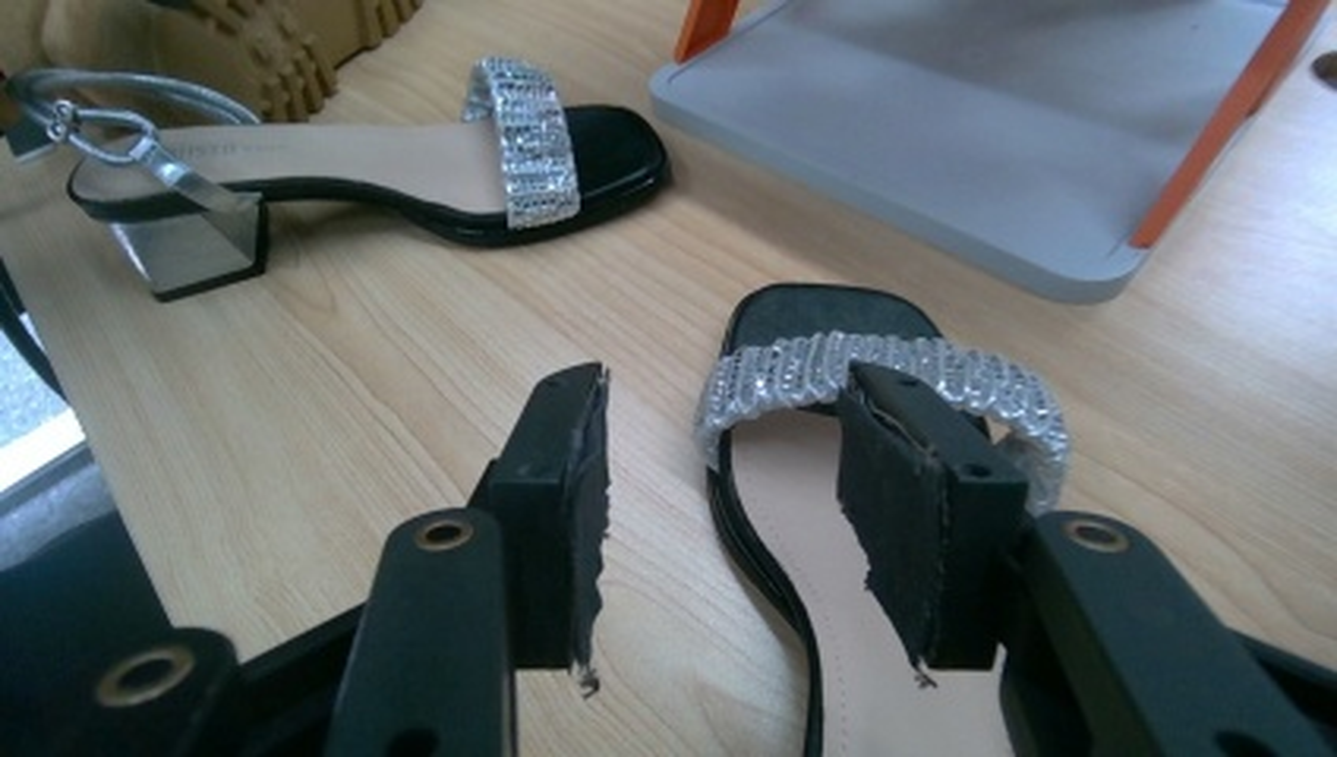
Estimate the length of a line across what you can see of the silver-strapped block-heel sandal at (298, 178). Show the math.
Real span ≈ 24.0 cm
Edges: (70, 185), (666, 168)
Span in the image = √((666 - 70)² + (185 - 168)²) = 596 px
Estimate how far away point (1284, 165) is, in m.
0.286
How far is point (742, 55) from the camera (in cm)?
36.6
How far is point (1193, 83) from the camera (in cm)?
31.2
